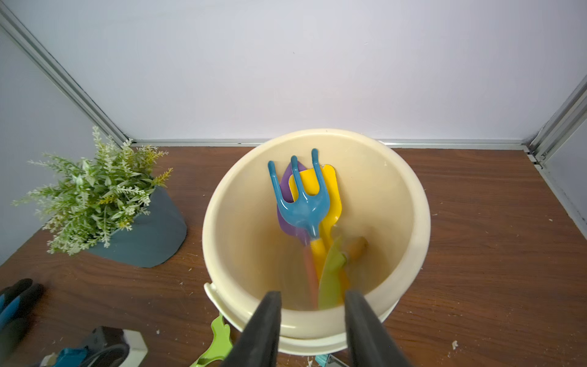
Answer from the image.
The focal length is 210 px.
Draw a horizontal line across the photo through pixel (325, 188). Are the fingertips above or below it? Below.
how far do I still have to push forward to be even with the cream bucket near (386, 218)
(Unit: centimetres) Around 13.5 cm.
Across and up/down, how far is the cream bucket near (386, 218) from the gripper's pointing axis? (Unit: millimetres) 95 mm to the right, 52 mm down.
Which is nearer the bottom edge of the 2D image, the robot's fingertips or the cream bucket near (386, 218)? The robot's fingertips.
